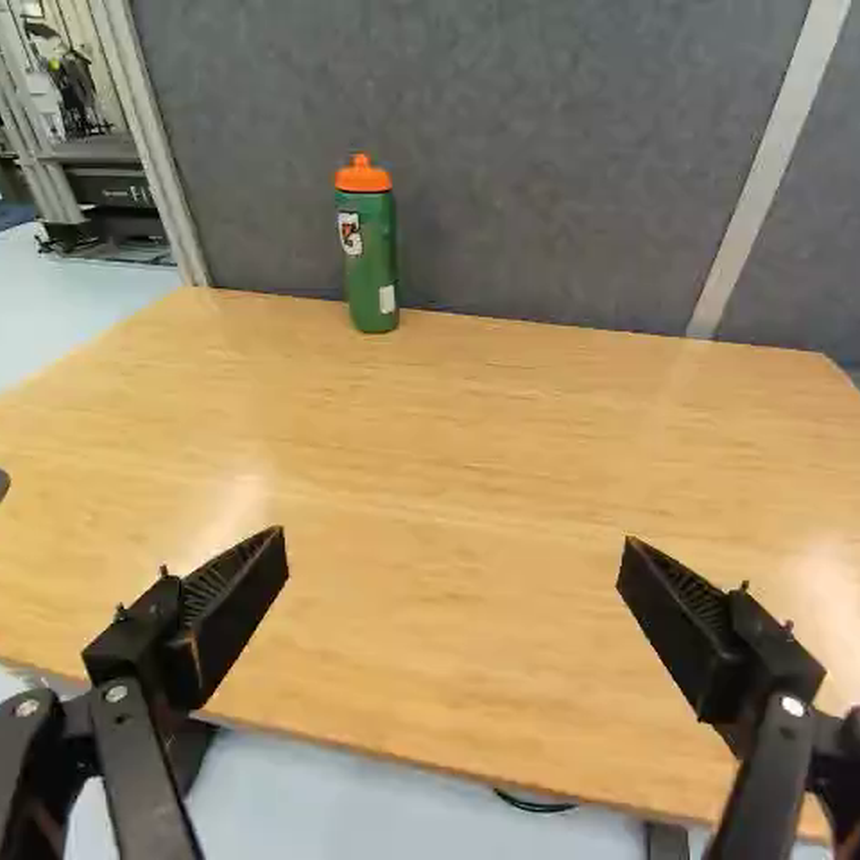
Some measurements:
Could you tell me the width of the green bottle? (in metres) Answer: 0.070 metres.
